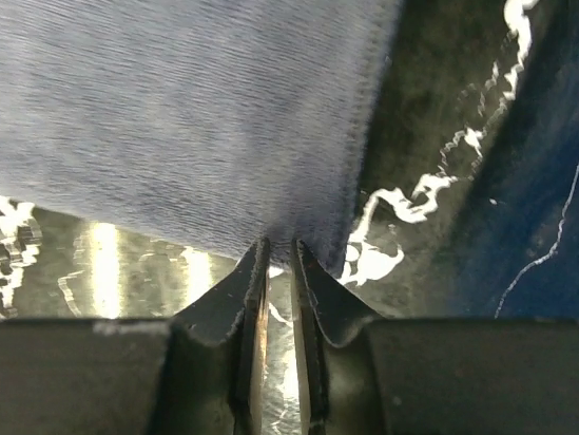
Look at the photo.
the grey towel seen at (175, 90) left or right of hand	Left.
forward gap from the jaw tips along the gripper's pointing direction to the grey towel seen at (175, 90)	1.5 inches.
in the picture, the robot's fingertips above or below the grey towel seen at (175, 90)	Below.
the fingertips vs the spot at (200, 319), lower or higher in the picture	Higher.
